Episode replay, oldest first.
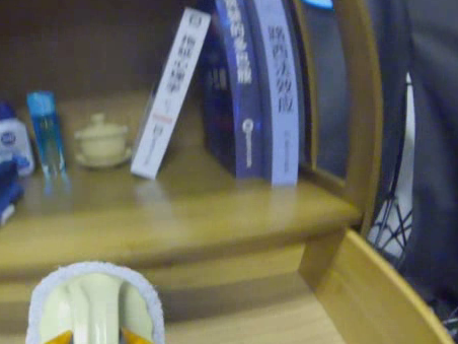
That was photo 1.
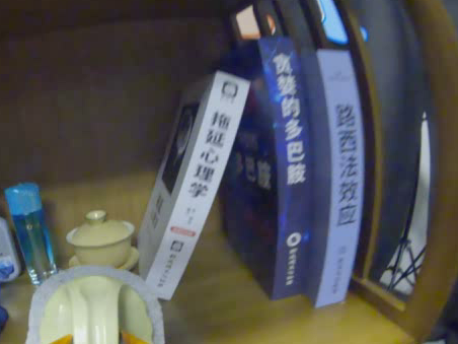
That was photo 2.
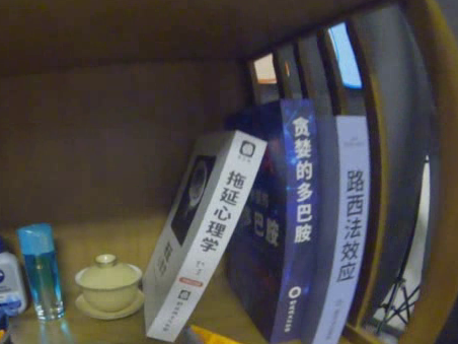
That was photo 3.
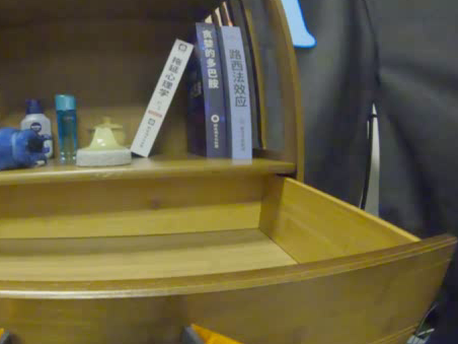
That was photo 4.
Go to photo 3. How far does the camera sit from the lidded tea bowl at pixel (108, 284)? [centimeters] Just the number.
32.5
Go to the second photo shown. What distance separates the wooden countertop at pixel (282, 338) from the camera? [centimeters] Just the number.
24.9
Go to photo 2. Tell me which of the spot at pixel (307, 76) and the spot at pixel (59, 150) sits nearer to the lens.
spot at pixel (307, 76)
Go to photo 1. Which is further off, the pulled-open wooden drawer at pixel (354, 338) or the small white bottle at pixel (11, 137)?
small white bottle
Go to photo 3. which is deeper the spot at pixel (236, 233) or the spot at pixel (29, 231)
spot at pixel (236, 233)
